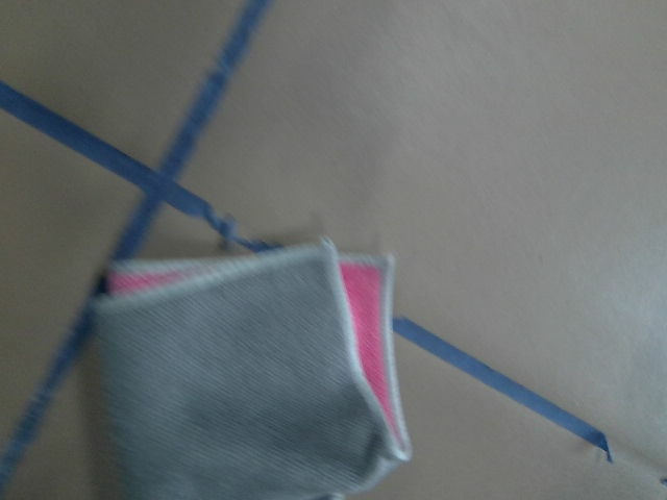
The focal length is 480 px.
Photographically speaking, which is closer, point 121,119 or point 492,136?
point 121,119

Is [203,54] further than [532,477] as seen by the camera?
No

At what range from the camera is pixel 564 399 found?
0.31m

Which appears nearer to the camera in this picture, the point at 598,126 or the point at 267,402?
the point at 267,402

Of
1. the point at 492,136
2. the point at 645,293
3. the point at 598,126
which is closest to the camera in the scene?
the point at 492,136

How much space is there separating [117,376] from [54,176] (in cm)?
9.5

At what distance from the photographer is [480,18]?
26.8 centimetres

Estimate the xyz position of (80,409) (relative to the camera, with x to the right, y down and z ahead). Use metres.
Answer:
(-0.117, 0.073, 0.223)

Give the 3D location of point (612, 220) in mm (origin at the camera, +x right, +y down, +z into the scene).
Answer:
(176, -21, 306)

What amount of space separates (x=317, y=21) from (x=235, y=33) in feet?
0.14

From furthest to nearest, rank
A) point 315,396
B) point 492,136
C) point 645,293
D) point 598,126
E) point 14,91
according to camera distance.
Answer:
point 645,293 → point 598,126 → point 492,136 → point 315,396 → point 14,91

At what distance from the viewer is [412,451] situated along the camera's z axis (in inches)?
11.01

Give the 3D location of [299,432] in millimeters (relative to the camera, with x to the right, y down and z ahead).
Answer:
(-18, 93, 250)

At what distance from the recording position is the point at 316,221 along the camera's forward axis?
251 mm

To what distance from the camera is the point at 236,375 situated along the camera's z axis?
239 mm

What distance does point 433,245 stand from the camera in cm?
27.2

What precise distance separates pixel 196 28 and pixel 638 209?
28.4 centimetres

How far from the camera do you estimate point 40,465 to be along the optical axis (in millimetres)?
221

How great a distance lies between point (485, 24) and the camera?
0.27 metres

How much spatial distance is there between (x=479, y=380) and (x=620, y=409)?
0.11m

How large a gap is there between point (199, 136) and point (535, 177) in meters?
0.19

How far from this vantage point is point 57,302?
0.22 metres

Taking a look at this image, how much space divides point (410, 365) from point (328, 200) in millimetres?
104
